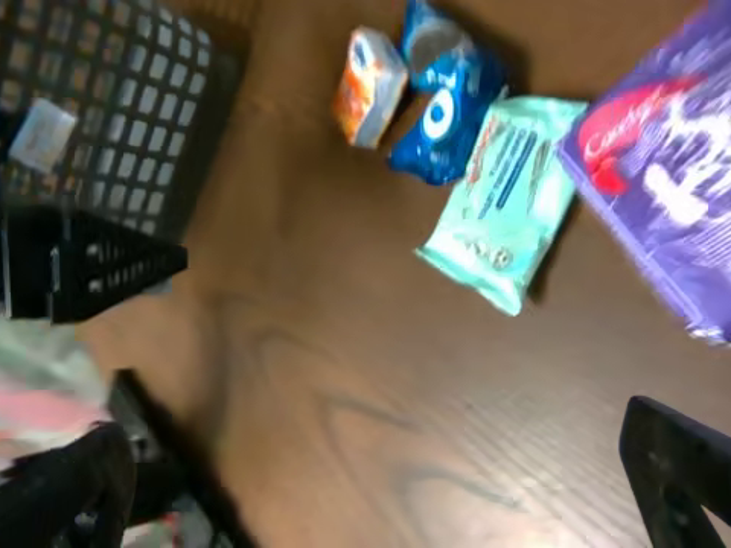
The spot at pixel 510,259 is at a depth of 29.3 centimeters.
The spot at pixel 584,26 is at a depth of 30.2 centimeters.
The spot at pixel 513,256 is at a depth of 29.2 centimeters.
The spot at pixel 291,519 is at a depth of 43.4 centimeters.
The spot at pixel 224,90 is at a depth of 55.4 centimeters.
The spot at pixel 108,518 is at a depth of 8.8 centimeters.
